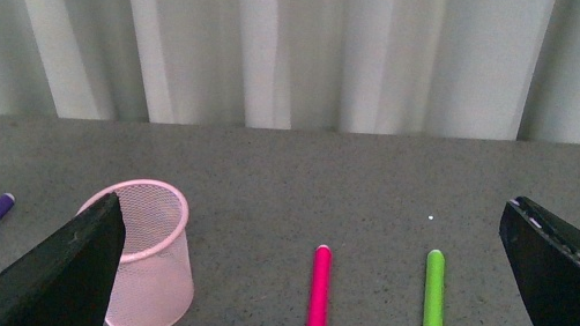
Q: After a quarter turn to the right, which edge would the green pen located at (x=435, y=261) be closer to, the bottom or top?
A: bottom
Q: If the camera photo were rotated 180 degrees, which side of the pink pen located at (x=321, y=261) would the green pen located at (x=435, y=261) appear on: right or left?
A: left
